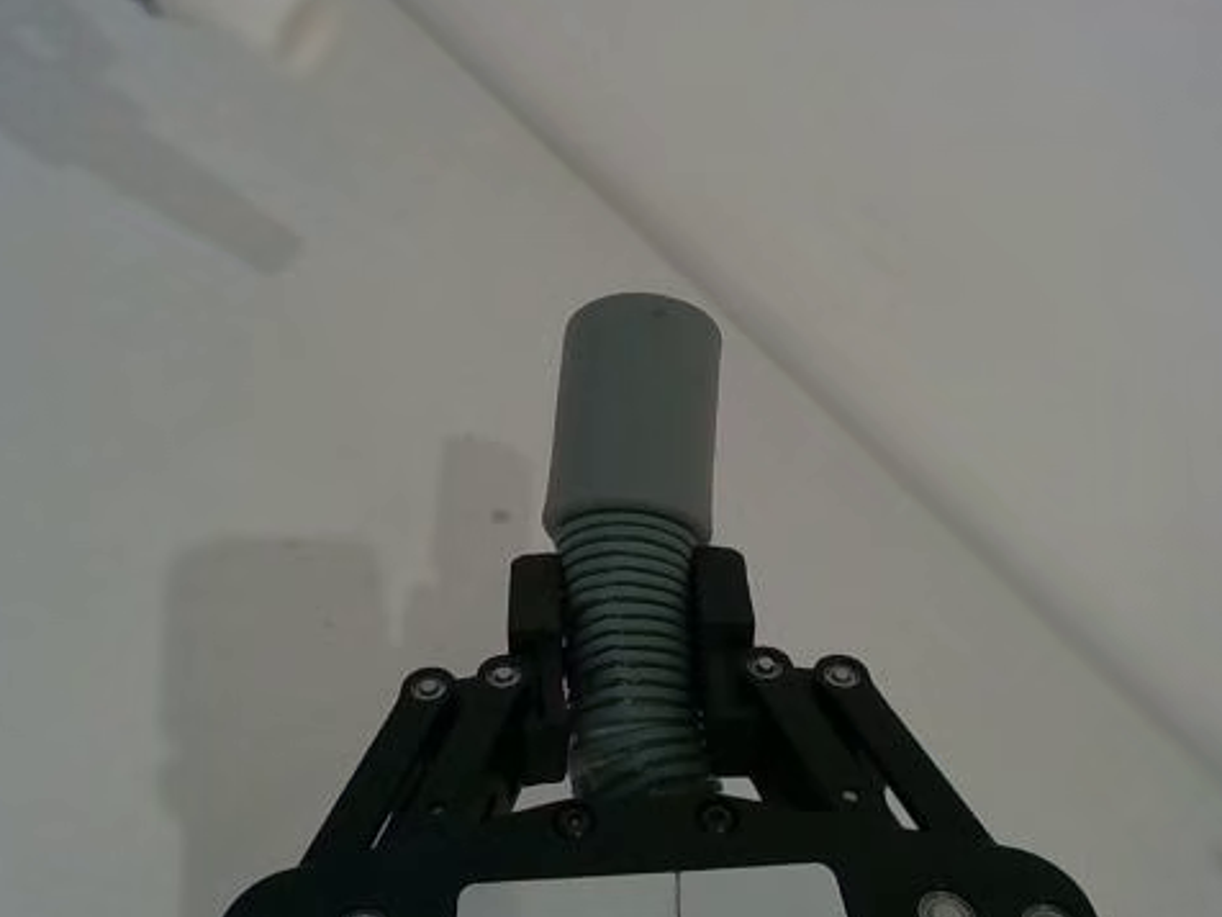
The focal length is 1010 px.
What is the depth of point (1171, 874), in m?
0.271
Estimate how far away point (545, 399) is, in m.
0.295
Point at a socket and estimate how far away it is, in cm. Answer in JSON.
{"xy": [640, 412], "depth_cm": 17.5}
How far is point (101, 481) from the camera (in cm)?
23.7
